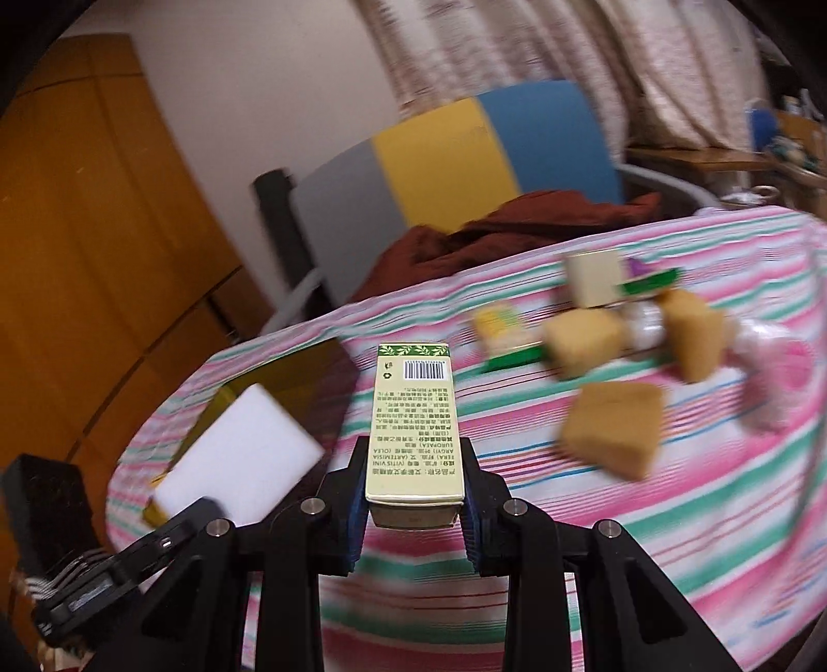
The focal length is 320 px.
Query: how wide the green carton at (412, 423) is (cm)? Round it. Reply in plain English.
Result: Width-wise, the green carton at (412, 423) comes in at 3 centimeters.
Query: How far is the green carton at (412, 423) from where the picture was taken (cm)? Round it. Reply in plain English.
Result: The green carton at (412, 423) has a depth from the camera of 11 centimeters.
